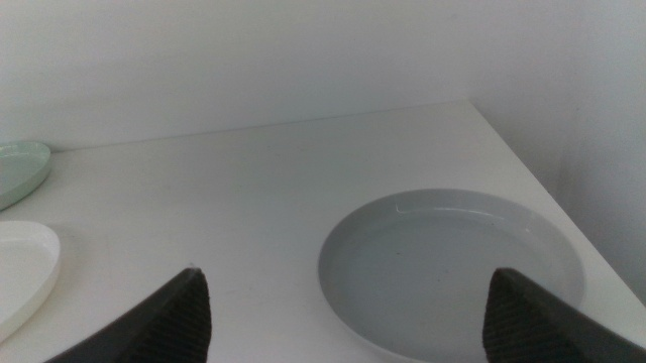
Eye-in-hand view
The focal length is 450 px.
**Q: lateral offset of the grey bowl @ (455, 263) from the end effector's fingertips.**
0.099 m right

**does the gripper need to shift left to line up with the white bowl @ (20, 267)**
Yes

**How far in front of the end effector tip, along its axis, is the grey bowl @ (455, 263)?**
0.218 m

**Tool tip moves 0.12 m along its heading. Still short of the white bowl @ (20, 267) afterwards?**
Yes

